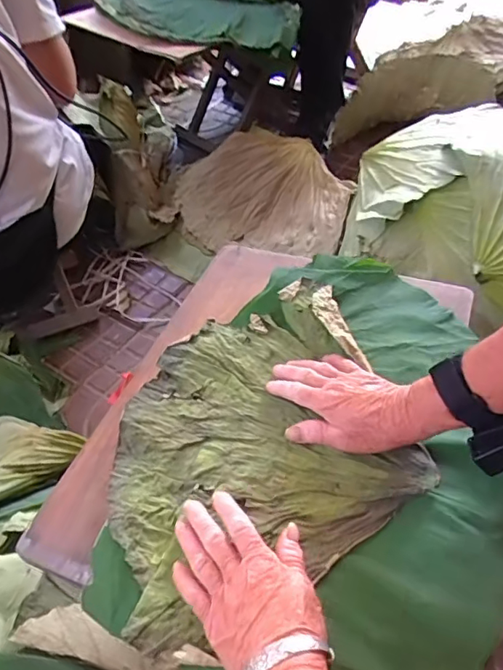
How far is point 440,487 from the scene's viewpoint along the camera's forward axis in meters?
0.466

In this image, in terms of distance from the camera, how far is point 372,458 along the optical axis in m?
0.480

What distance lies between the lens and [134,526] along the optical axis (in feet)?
1.455

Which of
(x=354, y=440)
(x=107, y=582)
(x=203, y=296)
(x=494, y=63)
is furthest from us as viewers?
(x=494, y=63)

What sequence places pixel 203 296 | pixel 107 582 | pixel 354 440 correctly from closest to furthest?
1. pixel 107 582
2. pixel 354 440
3. pixel 203 296

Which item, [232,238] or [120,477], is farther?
[232,238]

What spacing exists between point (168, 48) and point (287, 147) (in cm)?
30.8

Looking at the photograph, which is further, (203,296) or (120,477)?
(203,296)

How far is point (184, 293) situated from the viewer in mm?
1073

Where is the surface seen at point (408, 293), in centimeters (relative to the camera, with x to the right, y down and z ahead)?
(18.9, -5.0, 63.8)

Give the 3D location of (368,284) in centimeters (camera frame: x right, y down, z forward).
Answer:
(14.2, -6.1, 64.1)

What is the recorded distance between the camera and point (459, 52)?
1.377 meters

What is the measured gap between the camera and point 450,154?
90.4cm

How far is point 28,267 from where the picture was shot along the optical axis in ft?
3.342

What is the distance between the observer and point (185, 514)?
0.439 metres

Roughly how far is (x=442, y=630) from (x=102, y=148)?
3.562ft

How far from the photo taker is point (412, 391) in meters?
0.455

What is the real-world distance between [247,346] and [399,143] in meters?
0.652

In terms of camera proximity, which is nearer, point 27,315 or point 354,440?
point 354,440

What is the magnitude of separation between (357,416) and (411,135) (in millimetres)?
755

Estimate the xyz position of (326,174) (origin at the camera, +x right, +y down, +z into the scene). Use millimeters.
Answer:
(157, -336, 1118)

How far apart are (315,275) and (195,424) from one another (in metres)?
0.237

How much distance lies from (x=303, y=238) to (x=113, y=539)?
0.761 meters
